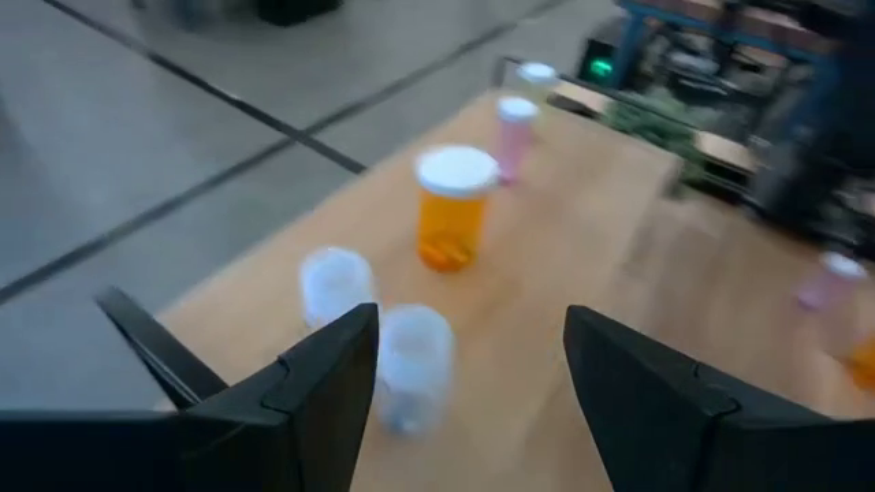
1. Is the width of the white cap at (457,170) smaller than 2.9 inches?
yep
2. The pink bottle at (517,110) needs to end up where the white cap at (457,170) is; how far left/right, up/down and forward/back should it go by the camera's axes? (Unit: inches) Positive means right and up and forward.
-1.8, -2.2, -2.8
